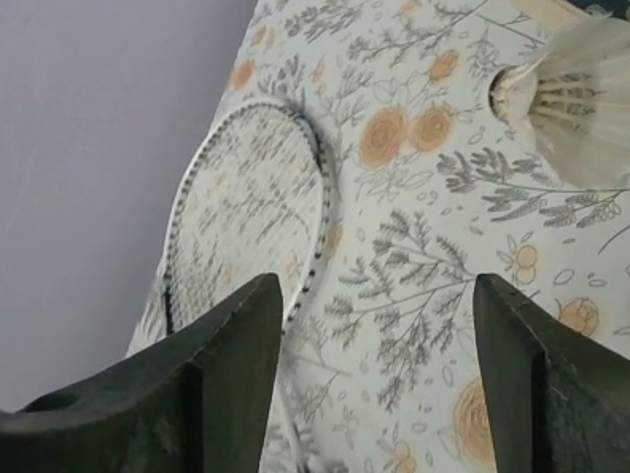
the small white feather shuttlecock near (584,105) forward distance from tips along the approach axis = 12.9 centimetres
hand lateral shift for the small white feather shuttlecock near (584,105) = 9.2 centimetres right
